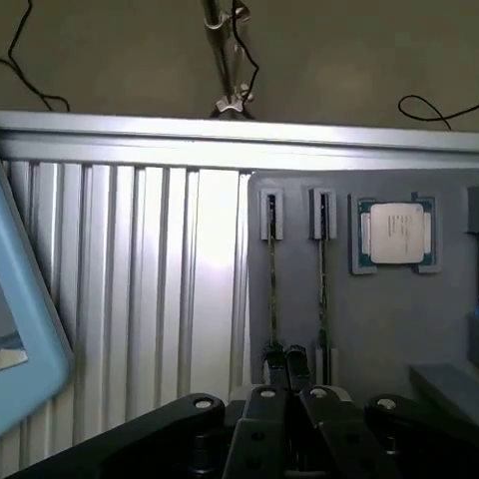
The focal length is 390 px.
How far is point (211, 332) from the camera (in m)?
0.295
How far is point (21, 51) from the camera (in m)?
1.163
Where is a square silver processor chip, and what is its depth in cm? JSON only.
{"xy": [394, 229], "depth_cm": 27.2}
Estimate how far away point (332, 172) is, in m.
0.285
